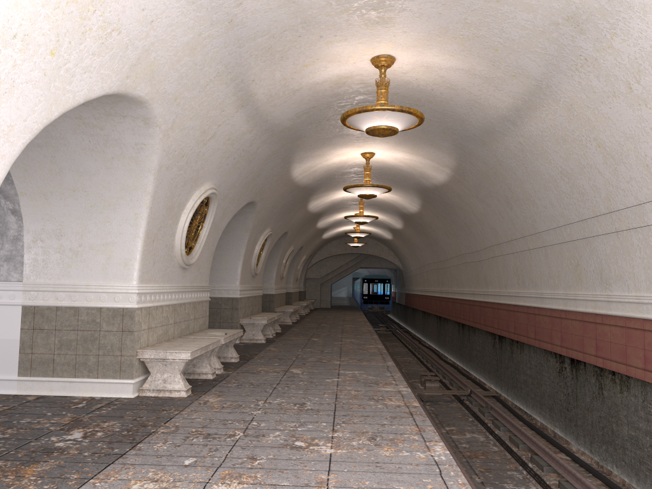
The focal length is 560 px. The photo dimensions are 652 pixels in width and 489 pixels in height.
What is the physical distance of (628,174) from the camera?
594 cm

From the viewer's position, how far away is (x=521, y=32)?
5.48 m

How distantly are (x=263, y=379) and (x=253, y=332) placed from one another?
4872 mm

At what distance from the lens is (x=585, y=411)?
7.89 m

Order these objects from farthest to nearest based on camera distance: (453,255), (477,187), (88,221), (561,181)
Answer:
1. (453,255)
2. (477,187)
3. (561,181)
4. (88,221)

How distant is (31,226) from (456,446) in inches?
261

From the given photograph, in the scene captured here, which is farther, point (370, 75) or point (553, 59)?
point (370, 75)

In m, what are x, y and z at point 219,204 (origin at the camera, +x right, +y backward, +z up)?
(-1.66, -8.81, 0.63)

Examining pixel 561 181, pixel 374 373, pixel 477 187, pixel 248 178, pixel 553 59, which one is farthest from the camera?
pixel 477 187

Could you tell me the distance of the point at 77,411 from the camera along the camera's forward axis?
544 cm

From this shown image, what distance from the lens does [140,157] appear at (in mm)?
5838

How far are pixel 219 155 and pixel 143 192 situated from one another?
5.28ft

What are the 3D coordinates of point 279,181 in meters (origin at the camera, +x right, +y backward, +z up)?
(-0.93, -11.24, 1.25)

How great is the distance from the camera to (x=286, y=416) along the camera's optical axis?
541cm

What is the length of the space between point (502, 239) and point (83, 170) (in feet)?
26.1

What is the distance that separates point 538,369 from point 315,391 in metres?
4.92

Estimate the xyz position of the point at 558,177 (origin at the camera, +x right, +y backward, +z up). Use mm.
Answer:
(3091, -7520, 895)

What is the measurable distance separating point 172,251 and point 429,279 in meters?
15.9

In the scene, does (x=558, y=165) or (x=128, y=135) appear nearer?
(x=128, y=135)

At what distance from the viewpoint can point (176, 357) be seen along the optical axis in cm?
625

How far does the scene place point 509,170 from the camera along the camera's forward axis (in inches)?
347

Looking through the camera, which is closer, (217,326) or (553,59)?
(553,59)

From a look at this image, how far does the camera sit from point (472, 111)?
786 centimetres
